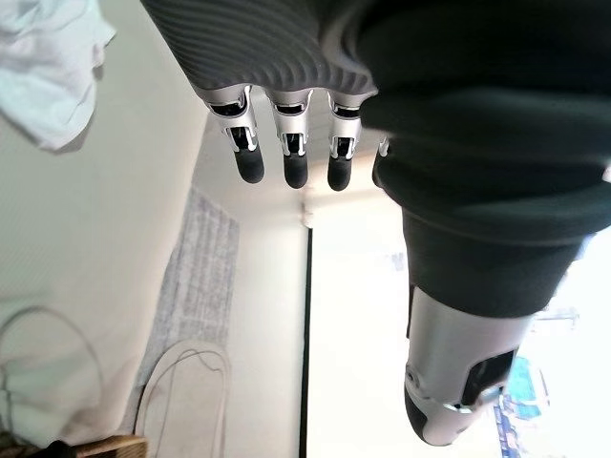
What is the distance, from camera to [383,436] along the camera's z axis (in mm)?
1723

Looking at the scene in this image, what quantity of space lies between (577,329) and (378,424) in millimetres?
1250

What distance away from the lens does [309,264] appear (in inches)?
94.05

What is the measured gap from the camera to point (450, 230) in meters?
0.06

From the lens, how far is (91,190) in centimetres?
31.9

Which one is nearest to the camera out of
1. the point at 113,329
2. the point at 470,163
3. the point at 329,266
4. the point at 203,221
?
the point at 470,163

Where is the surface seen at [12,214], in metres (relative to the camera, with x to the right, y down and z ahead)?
(-0.259, -0.027, 0.255)

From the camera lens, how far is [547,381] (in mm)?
1601

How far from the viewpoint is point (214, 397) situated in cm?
112.3

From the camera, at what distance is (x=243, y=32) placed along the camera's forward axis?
6.2cm

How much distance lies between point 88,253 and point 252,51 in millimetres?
346

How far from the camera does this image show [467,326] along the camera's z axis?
8.6 centimetres

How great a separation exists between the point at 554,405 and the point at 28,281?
2172mm

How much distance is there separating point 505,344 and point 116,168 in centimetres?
40.6

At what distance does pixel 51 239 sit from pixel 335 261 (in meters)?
2.10

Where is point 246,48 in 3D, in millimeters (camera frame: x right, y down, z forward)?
(-15, -45, 67)

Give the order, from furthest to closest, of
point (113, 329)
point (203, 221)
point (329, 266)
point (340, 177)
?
1. point (329, 266)
2. point (203, 221)
3. point (113, 329)
4. point (340, 177)

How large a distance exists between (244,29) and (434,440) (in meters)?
0.18

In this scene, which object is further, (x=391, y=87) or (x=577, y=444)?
(x=577, y=444)

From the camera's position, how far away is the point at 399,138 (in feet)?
0.20

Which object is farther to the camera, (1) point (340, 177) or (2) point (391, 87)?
(1) point (340, 177)

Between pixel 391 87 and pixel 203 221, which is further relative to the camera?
pixel 203 221

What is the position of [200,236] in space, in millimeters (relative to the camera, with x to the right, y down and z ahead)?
(-431, -36, 1144)
